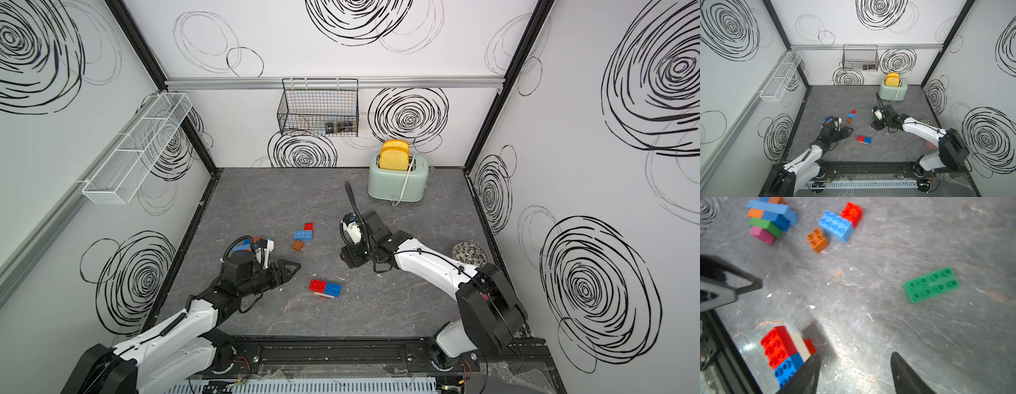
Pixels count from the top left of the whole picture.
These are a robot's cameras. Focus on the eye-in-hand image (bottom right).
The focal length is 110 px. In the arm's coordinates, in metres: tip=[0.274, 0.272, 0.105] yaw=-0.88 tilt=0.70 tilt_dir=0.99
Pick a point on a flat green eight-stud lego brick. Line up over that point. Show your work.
Flat green eight-stud lego brick: at (930, 285)
Spot straight below the gripper: (869, 338)
Error right in the picture ≈ 0.092 m
Error up in the picture ≈ 0.076 m
Picture right, in the arm's axes = (cos(yaw), sin(yaw)) = (cos(-0.88), sin(-0.88)) = (0.637, -0.771)
Picture up, in the arm's axes = (-sin(yaw), cos(yaw)) = (0.771, 0.637)
Move = error right × picture right + error up × picture up = 0.092 × (0.637, -0.771) + 0.076 × (0.771, 0.637) = (0.117, -0.023) m
New position = tip + move = (0.274, 0.272) + (0.117, -0.023) = (0.391, 0.249) m
Length of the move = √(0.117² + (-0.023)²) = 0.119 m
Already lined up (within 0.02 m)? 0.119 ≥ 0.02, so no
